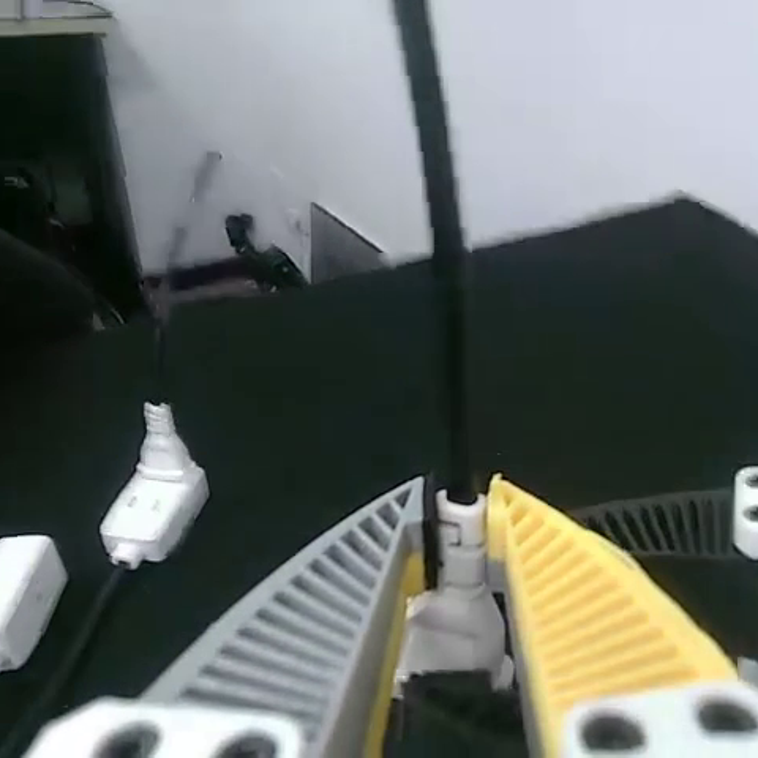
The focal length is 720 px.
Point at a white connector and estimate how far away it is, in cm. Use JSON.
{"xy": [155, 509], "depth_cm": 33.9}
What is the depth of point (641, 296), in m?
0.606
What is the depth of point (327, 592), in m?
0.096
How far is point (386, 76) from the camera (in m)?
1.059
